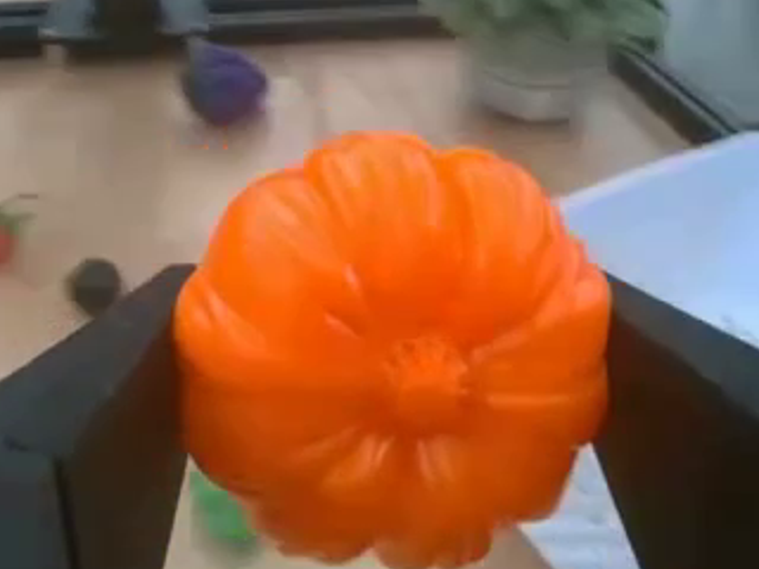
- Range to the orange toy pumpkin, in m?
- 0.083 m
